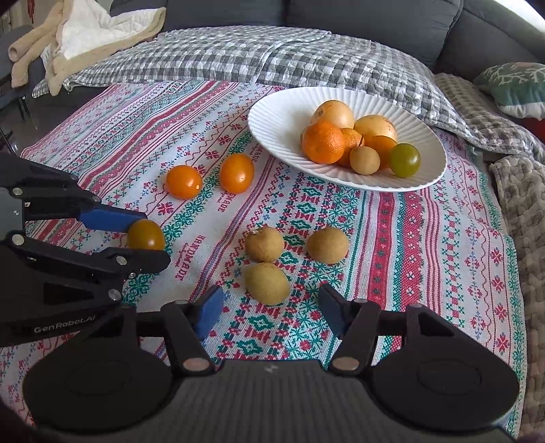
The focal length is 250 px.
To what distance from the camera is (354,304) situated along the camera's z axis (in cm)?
9.5

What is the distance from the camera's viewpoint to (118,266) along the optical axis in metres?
0.118

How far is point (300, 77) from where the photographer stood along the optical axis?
0.357 m

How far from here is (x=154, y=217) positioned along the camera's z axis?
204mm

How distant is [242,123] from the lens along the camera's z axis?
0.981ft

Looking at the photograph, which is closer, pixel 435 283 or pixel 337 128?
pixel 435 283

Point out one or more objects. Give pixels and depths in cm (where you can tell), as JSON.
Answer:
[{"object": "white ribbed plate", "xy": [272, 115], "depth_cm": 25.9}, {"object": "grey checked blanket", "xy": [238, 55], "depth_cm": 37.5}, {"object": "green tomato", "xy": [405, 159], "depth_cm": 18.5}, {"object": "dark grey sofa", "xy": [374, 17]}, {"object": "rough orange mandarin", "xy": [323, 142], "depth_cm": 19.6}]

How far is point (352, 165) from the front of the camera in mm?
207

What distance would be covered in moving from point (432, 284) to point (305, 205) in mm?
124

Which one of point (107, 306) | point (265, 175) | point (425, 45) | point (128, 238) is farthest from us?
point (425, 45)

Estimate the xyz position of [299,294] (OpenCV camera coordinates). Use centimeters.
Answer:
(1.9, 4.1, 16.3)

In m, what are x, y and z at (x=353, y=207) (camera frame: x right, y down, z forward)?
(0.071, -0.021, 0.211)

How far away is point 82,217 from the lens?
0.131 metres

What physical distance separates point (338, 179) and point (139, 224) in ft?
0.478

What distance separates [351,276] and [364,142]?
0.438 ft

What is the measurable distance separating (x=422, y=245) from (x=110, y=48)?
1200 mm

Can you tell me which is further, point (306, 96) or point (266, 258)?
point (306, 96)

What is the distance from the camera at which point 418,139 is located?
24.1 centimetres
